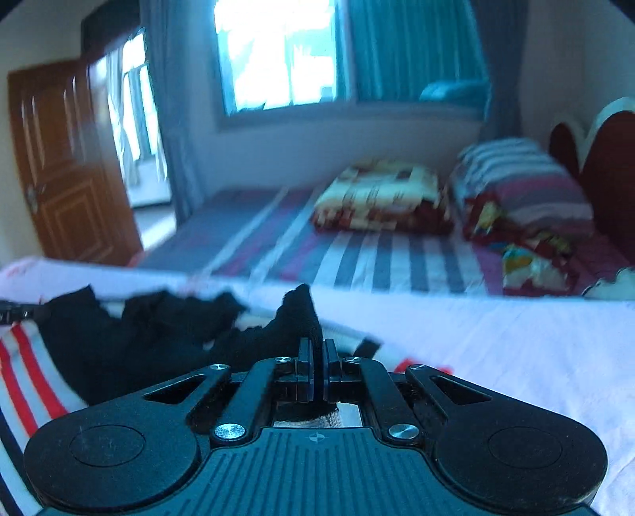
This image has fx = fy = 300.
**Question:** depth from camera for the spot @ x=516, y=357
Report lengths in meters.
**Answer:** ~0.178 metres

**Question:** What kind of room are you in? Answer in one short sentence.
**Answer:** I am in a bedroom.

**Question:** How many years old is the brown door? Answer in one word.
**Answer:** Unknown

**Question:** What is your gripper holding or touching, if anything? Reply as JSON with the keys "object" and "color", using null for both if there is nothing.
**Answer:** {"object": "cloth", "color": "black"}

